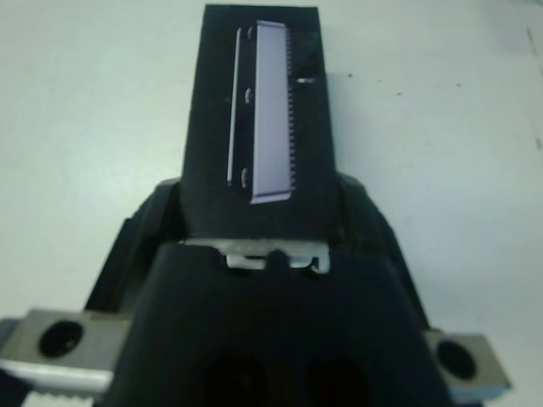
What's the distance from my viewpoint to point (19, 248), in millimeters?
around 157 mm
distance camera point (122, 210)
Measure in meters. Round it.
around 0.16 m
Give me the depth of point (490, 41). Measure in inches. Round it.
around 7 in
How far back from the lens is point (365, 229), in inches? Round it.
around 3 in
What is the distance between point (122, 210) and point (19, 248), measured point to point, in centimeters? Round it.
around 7 cm
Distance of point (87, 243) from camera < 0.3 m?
yep
